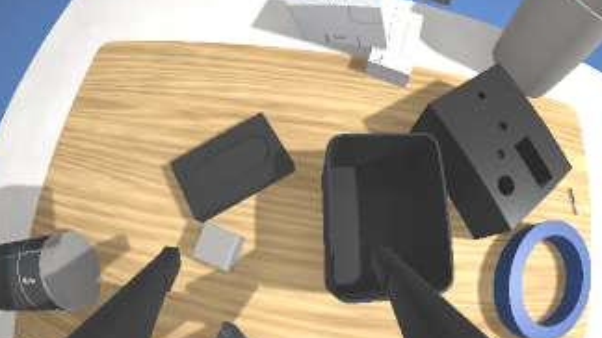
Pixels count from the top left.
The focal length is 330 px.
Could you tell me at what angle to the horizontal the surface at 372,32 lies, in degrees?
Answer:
Around 90 degrees.
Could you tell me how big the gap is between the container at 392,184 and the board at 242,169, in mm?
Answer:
Around 21 mm.
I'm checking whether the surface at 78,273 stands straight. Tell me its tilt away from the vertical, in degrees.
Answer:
Around 0 degrees.
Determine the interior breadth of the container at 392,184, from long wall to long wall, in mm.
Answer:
Around 70 mm.
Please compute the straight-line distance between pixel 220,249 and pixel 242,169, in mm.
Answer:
Around 63 mm.
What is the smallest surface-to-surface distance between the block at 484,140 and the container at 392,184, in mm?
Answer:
Around 17 mm.
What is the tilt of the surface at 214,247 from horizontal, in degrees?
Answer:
Around 0 degrees.
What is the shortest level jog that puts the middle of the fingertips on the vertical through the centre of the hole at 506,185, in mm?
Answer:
Around 159 mm.
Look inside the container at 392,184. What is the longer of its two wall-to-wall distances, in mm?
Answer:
Around 96 mm.
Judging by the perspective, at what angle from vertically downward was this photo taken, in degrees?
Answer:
Around 18 degrees.
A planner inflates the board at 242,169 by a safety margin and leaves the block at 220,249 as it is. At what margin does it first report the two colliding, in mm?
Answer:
Around 7 mm.
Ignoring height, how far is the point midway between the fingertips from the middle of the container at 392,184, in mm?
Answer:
Around 70 mm.
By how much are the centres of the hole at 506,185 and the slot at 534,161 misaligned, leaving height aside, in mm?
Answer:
Around 36 mm.
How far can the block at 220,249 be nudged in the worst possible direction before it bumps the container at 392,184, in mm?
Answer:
Around 58 mm.
